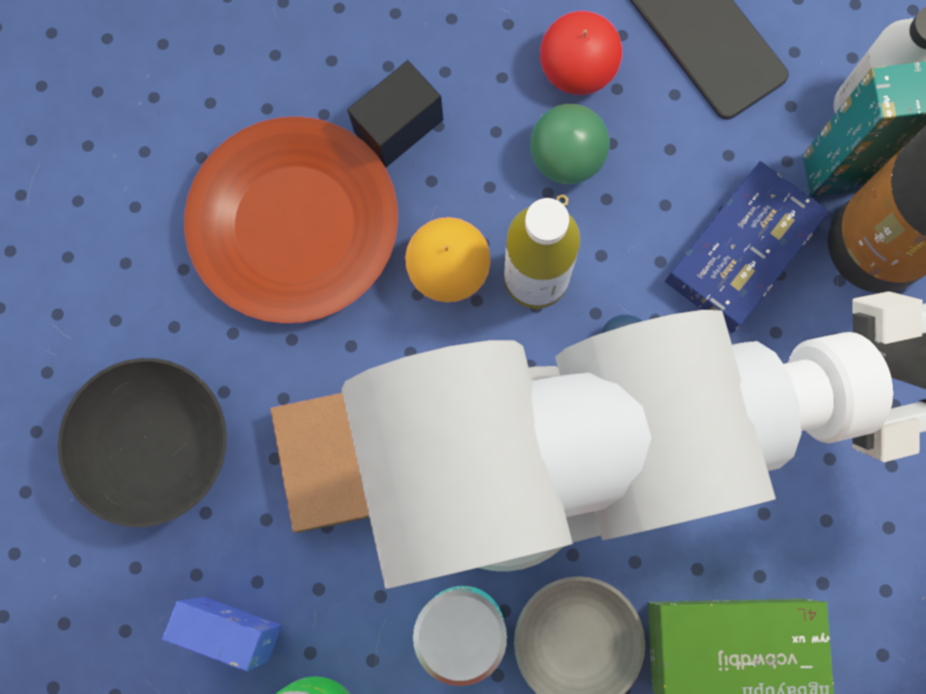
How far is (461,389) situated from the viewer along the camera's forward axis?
1.968 ft

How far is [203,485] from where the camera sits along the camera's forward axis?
929 mm

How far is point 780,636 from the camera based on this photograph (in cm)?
85.6

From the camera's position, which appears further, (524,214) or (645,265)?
(645,265)

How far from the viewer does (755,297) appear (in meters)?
0.936

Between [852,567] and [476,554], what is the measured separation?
1.537 feet

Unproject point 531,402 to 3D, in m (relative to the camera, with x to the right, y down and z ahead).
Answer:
(0.038, 0.031, 0.633)

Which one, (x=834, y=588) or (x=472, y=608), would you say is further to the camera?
(x=834, y=588)

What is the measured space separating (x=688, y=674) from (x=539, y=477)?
322 mm

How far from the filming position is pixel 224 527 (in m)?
0.944

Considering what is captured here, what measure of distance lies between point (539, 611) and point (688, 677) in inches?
5.06

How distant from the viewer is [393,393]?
23.82 inches

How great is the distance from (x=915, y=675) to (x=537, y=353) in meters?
0.397

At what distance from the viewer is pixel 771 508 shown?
3.079 feet

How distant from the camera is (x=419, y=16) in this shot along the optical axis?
102.2 centimetres

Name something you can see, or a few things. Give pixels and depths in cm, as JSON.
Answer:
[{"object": "box", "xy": [747, 246], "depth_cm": 94.4}]

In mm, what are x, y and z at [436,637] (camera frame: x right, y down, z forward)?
(-19, 205, 806)
